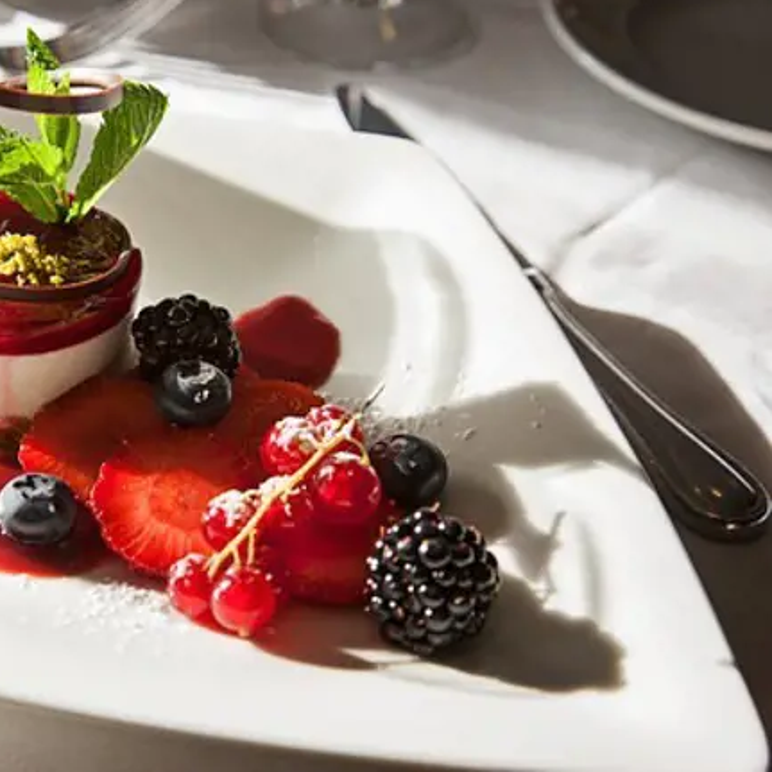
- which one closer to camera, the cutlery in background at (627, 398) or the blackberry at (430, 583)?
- the blackberry
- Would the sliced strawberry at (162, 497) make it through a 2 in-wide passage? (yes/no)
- yes
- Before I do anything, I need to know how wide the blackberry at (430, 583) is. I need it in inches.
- 0.9 in
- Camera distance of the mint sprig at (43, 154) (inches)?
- 19.2 in
